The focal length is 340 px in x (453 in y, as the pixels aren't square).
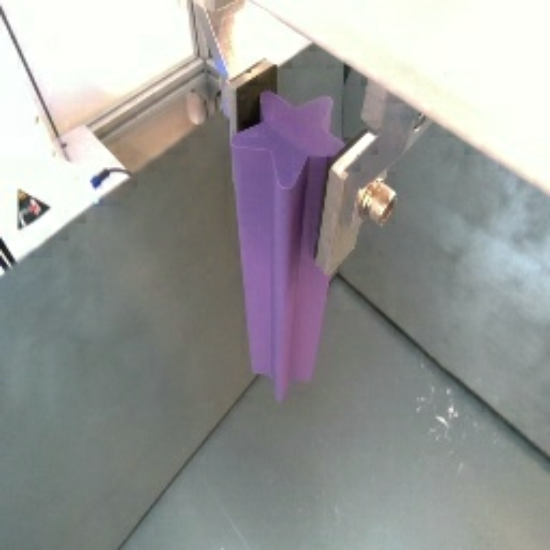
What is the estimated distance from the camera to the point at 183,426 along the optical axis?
341 millimetres

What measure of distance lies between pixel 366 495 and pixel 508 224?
0.259 m

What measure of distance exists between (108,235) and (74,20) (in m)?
0.510

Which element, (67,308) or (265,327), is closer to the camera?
(265,327)

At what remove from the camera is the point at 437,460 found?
343 mm

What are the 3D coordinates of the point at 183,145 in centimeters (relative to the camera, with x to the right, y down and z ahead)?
(-8.5, -10.0, 33.8)

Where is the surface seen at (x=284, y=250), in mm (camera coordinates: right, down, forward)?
(7, -8, 139)

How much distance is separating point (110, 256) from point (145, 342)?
0.068 meters

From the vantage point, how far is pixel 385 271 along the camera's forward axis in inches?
16.53

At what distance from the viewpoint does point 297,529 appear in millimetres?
319

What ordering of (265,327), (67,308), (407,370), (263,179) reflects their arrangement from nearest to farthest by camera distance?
(263,179) → (265,327) → (67,308) → (407,370)

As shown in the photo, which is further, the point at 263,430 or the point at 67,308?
the point at 263,430

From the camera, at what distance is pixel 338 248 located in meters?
0.128

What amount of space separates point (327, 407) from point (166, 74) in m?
0.663

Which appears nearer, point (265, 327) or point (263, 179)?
point (263, 179)

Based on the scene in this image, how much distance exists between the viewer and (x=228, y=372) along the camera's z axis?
0.367 meters

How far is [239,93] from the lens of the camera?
13.1 cm

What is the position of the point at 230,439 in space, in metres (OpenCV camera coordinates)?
(-0.040, 0.130, 0.360)

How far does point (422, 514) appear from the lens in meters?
0.321

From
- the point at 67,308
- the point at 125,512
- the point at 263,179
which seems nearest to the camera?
the point at 263,179

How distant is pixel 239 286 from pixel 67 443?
19.3cm

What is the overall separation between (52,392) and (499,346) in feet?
1.427

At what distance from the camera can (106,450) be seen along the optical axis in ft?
0.995
